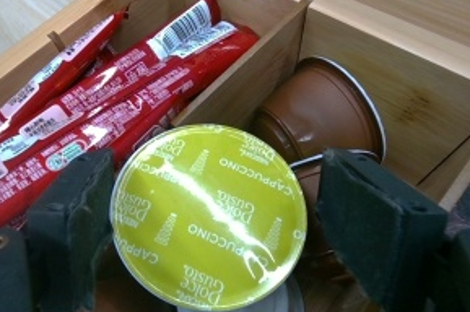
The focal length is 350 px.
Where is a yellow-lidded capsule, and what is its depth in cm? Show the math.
Position in the image: (208, 215)
Endpoints: (111, 217), (306, 217)
Size in the image = 306 − 111 = 195 px
Real size ≈ 4.8 cm
Distance = focal length × real size ÷ size in the image = 350 × 4.8 ÷ 195 = 8.6 cm
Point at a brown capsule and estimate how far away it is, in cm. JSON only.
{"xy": [317, 112], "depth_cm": 12.6}
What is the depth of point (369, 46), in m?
0.119
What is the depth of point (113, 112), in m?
0.119
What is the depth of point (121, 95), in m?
0.124
